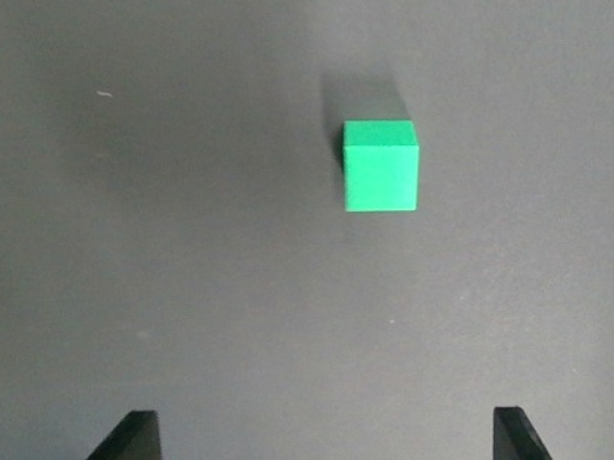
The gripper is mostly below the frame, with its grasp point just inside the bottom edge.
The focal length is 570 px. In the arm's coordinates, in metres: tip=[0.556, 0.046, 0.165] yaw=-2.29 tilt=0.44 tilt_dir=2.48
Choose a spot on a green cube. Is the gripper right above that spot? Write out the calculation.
Green cube: pixel (381, 147)
Spot straight below the gripper: (334, 184)
Error right in the image ≈ 0.024 m
Error up in the image ≈ 0.034 m
Image right, in the arm's axes = (cos(yaw), sin(yaw)) = (cos(-2.29), sin(-2.29)) = (-0.659, -0.752)
Image up, in the arm's axes = (-sin(yaw), cos(yaw)) = (0.752, -0.659)
Move = error right × image right + error up × image up = 0.024 × (-0.659, -0.752) + 0.034 × (0.752, -0.659) = (0.010, -0.040) m
New position = tip + move = (0.556, 0.046) + (0.010, -0.040) = (0.566, 0.006) m
Length of the move = √(0.010² + (-0.040)²) = 0.041 m
Lined up (within 0.02 m)? 0.041 ≥ 0.02, so no
